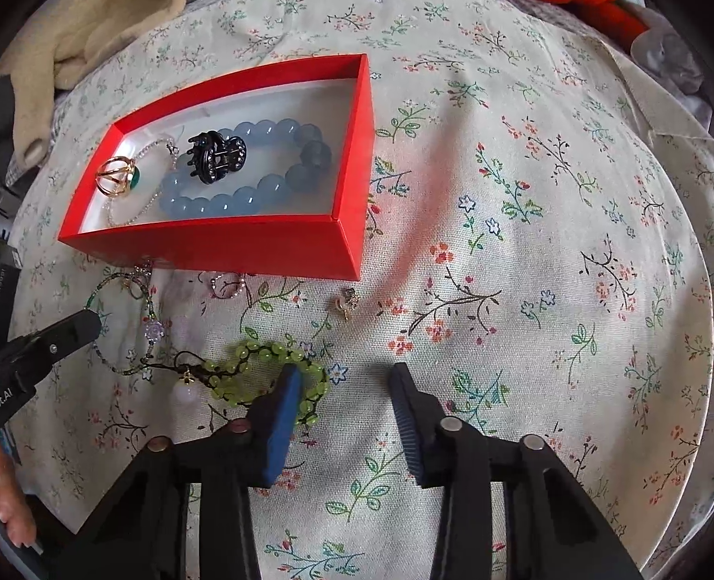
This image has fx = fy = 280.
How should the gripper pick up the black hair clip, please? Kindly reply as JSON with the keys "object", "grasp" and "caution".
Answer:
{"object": "black hair claw clip", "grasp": "Lower the open jaws from above and close them gently around the body of the clip", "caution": "Avoid catching the bead bracelet beside it or knocking the sides of the box"}
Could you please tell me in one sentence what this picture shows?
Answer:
A gripper is held over a floral tablecloth with jewellery lying on it, next to an open red box holding more jewellery and a black hair claw clip.
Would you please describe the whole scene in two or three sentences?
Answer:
A light cloth printed with small flowers and leafy sprigs covers the surface. An open red box with a white inside holds a blue bead bracelet, a black claw clip and other jewellery, while more pieces, including one with green beads, lie on the cloth. The dark jaws of a gripper reach in from the bottom, and part of a person's hand shows at the left edge.
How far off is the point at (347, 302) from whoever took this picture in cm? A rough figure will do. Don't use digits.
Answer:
Thirteen centimetres.
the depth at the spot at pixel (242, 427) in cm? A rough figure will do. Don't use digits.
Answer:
Seven centimetres.
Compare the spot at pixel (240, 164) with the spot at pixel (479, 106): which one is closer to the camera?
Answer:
The spot at pixel (240, 164).
